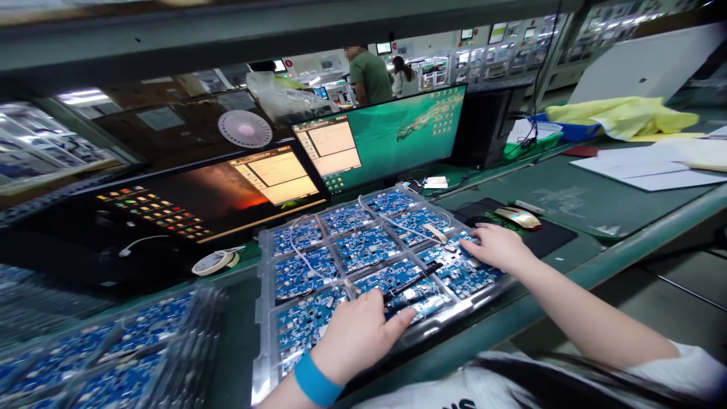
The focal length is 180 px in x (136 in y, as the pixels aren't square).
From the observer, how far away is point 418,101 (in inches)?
19.83

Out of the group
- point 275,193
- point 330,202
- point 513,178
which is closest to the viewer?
point 275,193

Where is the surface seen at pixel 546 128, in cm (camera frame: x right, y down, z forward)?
(78.6, -44.8, 80.5)

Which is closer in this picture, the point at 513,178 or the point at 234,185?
the point at 234,185

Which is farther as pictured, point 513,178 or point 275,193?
point 513,178

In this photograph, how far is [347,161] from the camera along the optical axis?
55.6 cm

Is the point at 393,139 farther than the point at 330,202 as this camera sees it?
No

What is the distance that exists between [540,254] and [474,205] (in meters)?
0.247

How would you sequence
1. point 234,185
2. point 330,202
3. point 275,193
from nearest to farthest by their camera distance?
point 234,185, point 275,193, point 330,202

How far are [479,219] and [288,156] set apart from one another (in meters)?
0.585

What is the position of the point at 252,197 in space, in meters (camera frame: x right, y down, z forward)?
(-0.340, -0.025, 0.517)

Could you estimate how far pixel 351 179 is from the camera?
2.023 feet

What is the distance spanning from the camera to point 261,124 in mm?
391

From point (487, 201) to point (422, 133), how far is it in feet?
1.250

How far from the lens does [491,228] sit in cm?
33.7

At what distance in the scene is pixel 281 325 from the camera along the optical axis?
0.315m

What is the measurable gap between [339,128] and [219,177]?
0.342 meters

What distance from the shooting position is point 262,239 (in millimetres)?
494

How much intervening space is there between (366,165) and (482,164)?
0.544m

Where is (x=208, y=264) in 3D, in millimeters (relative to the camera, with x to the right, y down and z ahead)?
(-514, 251, 570)

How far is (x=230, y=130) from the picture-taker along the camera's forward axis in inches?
15.09

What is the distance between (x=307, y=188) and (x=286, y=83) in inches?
56.78

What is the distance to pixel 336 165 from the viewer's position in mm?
550
